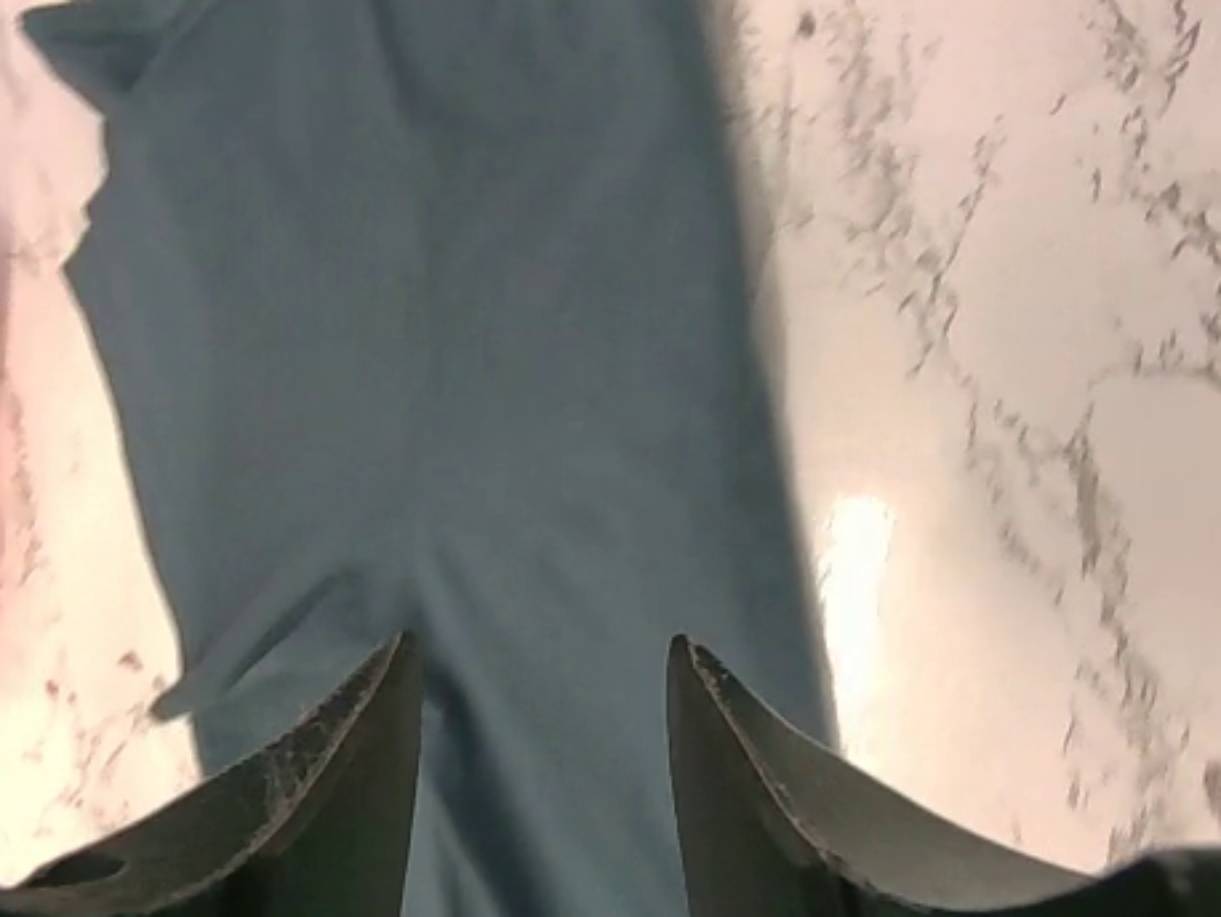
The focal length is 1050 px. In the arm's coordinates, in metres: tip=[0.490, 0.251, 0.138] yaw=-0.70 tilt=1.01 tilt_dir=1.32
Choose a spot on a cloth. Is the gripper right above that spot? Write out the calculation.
Cloth: at (409, 278)
Where the gripper would land: (814, 612)
Gap right in the image ~ -0.121 m
Gap up in the image ~ 0.093 m
Image right, in the arm's axes = (cos(yaw), sin(yaw)) = (cos(-0.70), sin(-0.70)) = (0.765, -0.644)
Image up, in the arm's axes = (-sin(yaw), cos(yaw)) = (0.644, 0.765)
Move = gap right * image right + gap up * image up = -0.121 * (0.765, -0.644) + 0.093 * (0.644, 0.765) = (-0.033, 0.149) m
New position = tip + move = (0.490, 0.251) + (-0.033, 0.149) = (0.457, 0.400) m
Distance to move = sqrt((-0.033)**2 + 0.149**2) = 0.153 m
Lined up (within 0.02 m)? 0.153 >= 0.02, so no
